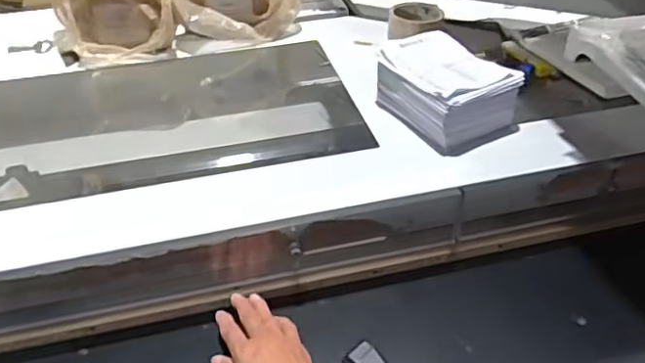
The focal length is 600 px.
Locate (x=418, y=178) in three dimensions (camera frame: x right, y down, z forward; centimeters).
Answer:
(11.6, -0.5, 72.1)

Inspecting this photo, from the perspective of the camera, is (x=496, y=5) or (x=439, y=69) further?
(x=496, y=5)

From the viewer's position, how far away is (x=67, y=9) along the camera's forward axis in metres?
0.89

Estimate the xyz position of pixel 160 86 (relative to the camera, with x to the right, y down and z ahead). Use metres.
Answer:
(-0.258, -0.153, 0.952)

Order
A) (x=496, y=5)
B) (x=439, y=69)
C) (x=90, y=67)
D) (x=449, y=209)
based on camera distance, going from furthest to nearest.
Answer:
(x=496, y=5) → (x=90, y=67) → (x=439, y=69) → (x=449, y=209)

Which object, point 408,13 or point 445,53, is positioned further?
point 408,13

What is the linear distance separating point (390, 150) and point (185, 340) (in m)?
0.33

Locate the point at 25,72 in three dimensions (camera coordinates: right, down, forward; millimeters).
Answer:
(-436, -161, 875)

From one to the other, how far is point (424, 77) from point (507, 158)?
13.6 cm

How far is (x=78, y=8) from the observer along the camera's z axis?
89.8 cm

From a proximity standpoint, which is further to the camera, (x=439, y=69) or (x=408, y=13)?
(x=408, y=13)

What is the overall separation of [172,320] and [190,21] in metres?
0.48

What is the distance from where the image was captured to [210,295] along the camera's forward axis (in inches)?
26.06

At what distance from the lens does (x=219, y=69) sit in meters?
0.99

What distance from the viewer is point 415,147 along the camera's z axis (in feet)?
2.40

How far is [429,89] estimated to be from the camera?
0.68 meters

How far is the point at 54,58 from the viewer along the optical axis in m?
0.94

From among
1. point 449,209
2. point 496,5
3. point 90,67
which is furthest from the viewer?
point 496,5

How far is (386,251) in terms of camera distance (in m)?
0.68

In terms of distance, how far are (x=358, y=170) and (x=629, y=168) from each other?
1.027ft

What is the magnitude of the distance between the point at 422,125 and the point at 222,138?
0.39 meters

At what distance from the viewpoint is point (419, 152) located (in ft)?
2.38

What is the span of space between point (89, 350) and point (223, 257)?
167 millimetres
